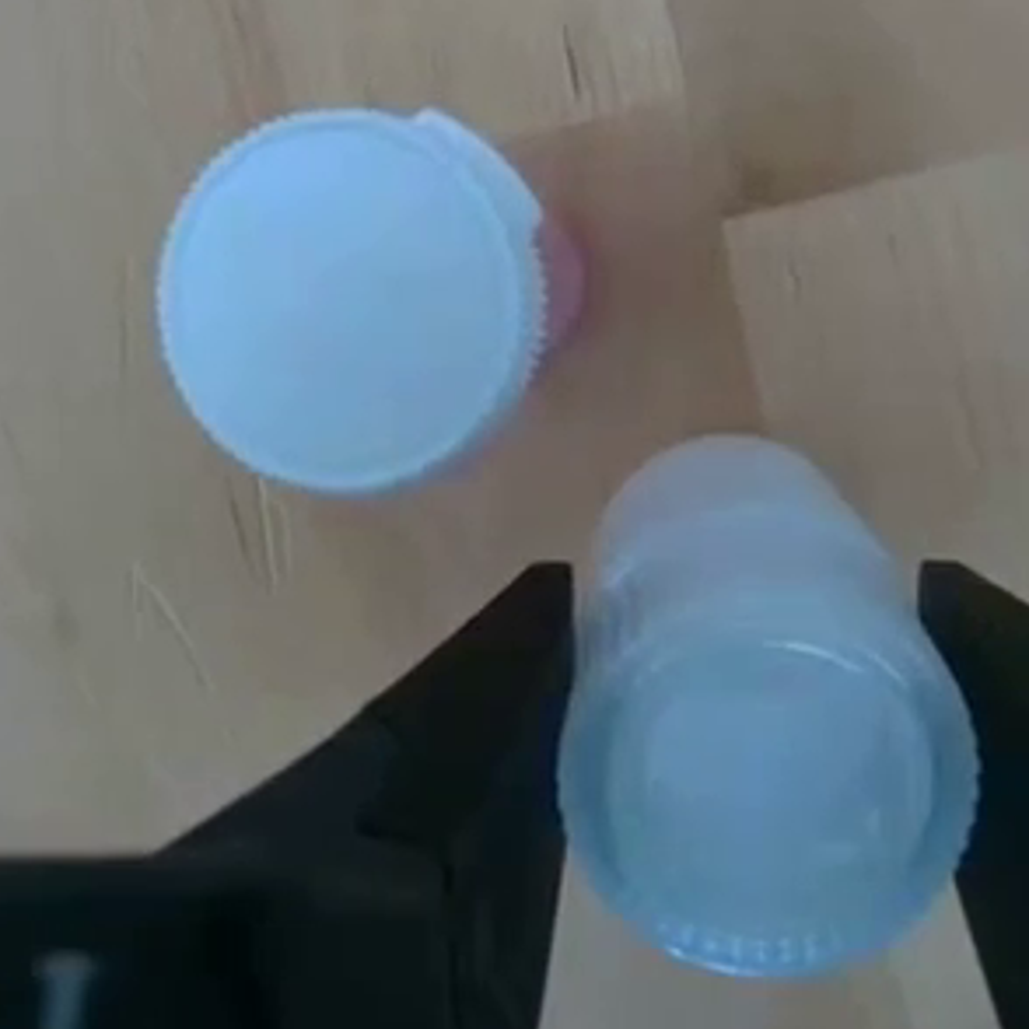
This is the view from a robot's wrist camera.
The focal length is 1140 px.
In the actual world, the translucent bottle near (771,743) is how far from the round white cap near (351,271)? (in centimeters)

~4.4 centimeters

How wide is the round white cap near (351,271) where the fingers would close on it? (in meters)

Something like 0.027 meters.

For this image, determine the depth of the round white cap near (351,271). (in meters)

Estimated at 0.076 meters.

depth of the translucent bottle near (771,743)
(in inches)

That's 3.2 inches.

